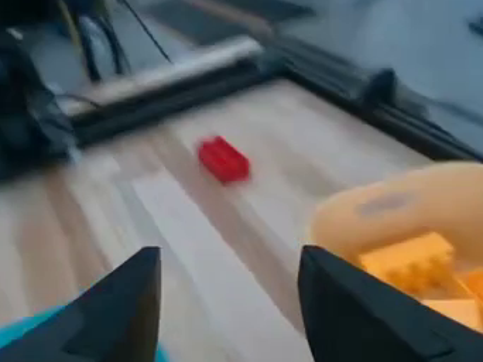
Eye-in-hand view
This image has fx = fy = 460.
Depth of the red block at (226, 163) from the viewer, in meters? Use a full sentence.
In camera coordinates, the red block at (226, 163) has a depth of 0.467 meters.
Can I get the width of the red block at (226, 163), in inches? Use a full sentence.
The real width of the red block at (226, 163) is roughly 1.4 inches.
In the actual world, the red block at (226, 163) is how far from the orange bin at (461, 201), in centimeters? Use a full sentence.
A string stretched from the red block at (226, 163) to the orange bin at (461, 201) would measure 21.4 centimeters.
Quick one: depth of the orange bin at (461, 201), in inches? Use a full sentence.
The orange bin at (461, 201) has a depth from the camera of 12.6 inches.
